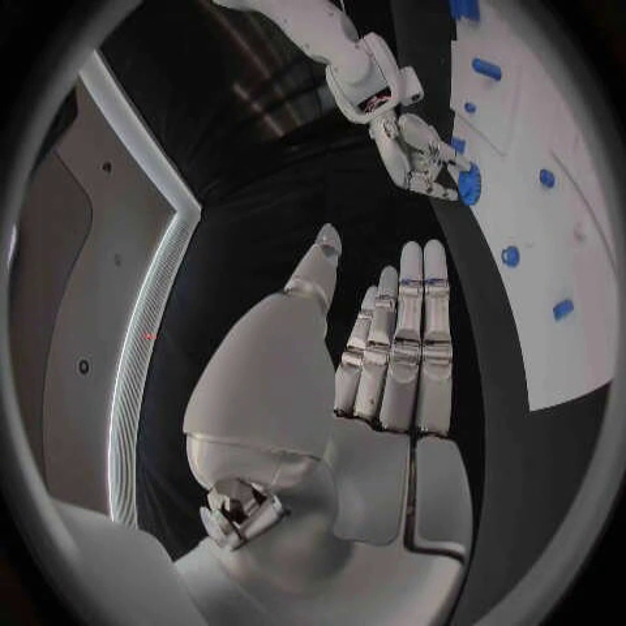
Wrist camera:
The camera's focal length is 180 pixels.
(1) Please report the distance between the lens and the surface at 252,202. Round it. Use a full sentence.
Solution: The distance between the lens and the surface at 252,202 is 103 cm.
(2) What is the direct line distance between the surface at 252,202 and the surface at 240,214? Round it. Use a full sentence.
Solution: Measured point to point, the surface at 252,202 and the surface at 240,214 are 10 cm apart.
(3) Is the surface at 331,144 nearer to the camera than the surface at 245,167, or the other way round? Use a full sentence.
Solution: Between the surface at 245,167 and the surface at 331,144, the one more in the foreground is the surface at 331,144.
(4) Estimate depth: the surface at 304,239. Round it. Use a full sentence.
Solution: The estimated depth of the surface at 304,239 from the camera is 74 cm.
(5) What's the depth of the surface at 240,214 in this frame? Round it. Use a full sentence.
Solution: The distance between the camera and the surface at 240,214 comes out to 102 cm.
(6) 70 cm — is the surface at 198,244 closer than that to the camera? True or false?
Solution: False.
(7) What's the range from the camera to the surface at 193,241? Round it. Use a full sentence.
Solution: The estimated depth of the surface at 193,241 from the camera is 115 cm.
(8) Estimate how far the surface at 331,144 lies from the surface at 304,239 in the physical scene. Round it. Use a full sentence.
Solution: Taking depth into account, the surface at 304,239 and the surface at 331,144 are 70 cm apart.
